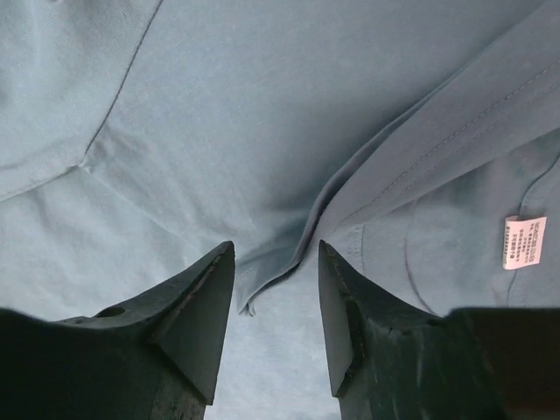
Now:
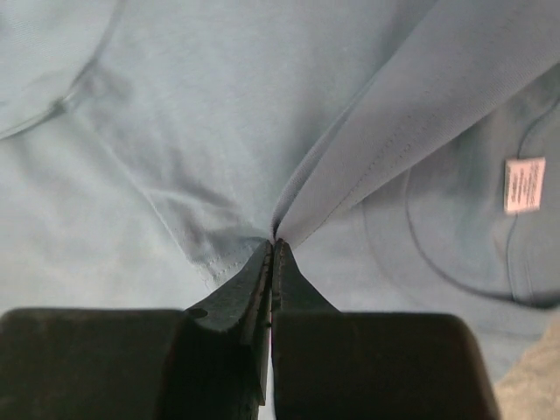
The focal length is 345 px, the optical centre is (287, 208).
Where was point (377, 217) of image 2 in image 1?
[377, 267]
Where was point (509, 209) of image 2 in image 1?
[508, 265]
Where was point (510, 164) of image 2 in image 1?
[510, 223]
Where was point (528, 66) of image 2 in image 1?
[526, 132]
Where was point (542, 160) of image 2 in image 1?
[543, 220]
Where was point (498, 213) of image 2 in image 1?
[497, 267]
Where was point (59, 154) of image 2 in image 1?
[73, 207]
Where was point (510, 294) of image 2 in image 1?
hidden
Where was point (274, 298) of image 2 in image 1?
on the gripper
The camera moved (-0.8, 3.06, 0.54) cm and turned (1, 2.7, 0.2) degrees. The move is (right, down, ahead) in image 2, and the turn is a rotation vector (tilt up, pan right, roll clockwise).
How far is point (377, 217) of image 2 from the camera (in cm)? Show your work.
Same point in image 1: (377, 267)
Lens distortion: small
Without the rotation = (377, 267) rotated by (-1, -2.7, -0.2) degrees = (360, 272)
Parallax in y = 272 − 217 = 55 px
Pixels from centre = 272 − 208 = 64 px
Depth = (focal length × move down − pixels from centre × move ahead) / parallax = (345 × 3.06 − 64 × 0.54) / 55 = (1055.7 − 34.56) / 55 = 1021.14 / 55 = 18.6 cm
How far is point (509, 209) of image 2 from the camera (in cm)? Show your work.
Same point in image 1: (508, 265)
Lens distortion: small
Without the rotation = (508, 265) rotated by (-1, -2.7, -0.2) degrees = (487, 269)
Parallax in y = 269 − 209 = 60 px
Pixels from centre = 269 − 208 = 61 px
Depth = (focal length × move down − pixels from centre × move ahead) / parallax = (345 × 3.06 − 61 × 0.54) / 60 = (1055.7 − 32.94) / 60 = 1022.76 / 60 = 17.0 cm
